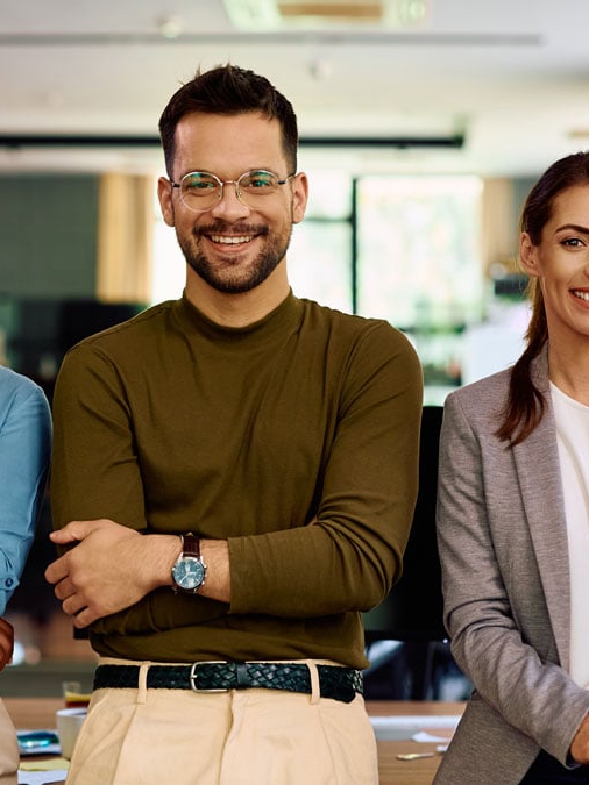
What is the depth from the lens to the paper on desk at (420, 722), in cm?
235.0
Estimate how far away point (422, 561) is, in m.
2.088
